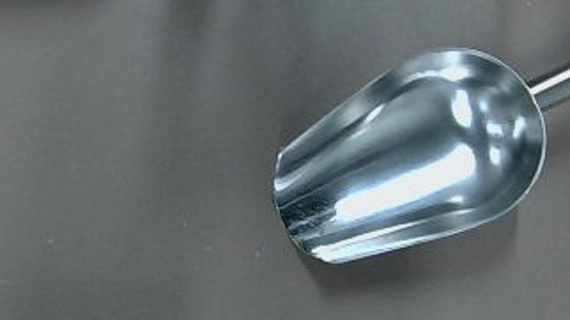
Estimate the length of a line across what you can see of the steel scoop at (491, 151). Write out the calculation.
Actual span ~ 9.1 cm
Edge pixels: (462, 47), (509, 211)
Apparent span = sqrt((509 - 462)**2 + (211 - 47)**2) = 171 px
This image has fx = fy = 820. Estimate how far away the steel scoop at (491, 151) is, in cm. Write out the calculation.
Distance = focal length * actual span / apparent span = 820 * 9.1 / 171 = 43.6 cm
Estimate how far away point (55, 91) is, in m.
0.475
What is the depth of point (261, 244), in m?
0.455
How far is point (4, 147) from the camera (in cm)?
46.6
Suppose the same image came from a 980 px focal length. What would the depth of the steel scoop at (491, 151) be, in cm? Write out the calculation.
Distance = focal length * actual span / apparent span = 980 * 9.1 / 171 = 52.2 cm
